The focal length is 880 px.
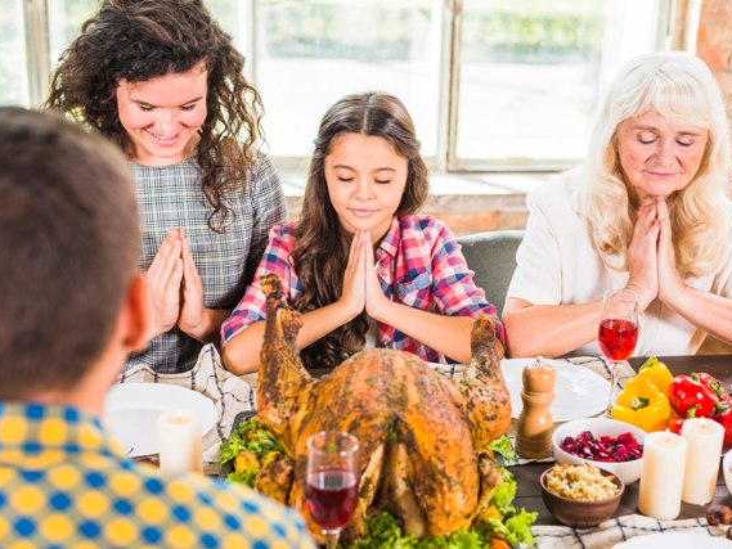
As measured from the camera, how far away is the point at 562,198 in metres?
2.57

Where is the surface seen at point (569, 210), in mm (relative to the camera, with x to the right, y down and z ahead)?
(589, -186, 2548)

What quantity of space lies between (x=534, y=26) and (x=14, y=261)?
12.1ft

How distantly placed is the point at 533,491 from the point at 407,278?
92 centimetres

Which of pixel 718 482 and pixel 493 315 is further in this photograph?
pixel 493 315

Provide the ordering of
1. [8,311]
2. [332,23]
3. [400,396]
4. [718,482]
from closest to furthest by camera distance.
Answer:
[8,311], [400,396], [718,482], [332,23]

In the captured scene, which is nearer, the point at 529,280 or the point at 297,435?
the point at 297,435

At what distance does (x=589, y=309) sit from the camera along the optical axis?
7.54ft

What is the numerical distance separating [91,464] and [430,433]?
2.29 feet

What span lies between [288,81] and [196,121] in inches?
66.8

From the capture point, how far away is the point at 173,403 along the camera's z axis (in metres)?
1.92

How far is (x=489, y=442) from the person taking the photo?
5.08 feet

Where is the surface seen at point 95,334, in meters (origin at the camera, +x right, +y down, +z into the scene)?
(-0.23, 0.05, 0.73)

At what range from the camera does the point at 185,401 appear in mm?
1916

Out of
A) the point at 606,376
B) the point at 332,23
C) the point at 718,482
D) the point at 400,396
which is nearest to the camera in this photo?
the point at 400,396

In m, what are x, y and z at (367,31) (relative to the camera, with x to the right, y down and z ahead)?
(0.01, -1.08, 3.92)

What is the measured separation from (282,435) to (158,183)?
3.86ft

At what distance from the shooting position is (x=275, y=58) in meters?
3.88

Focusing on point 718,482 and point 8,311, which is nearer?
point 8,311

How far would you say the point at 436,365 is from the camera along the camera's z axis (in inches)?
82.8

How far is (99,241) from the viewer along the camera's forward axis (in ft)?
2.35

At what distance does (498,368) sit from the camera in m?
1.57

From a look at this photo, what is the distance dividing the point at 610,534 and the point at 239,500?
35.6 inches
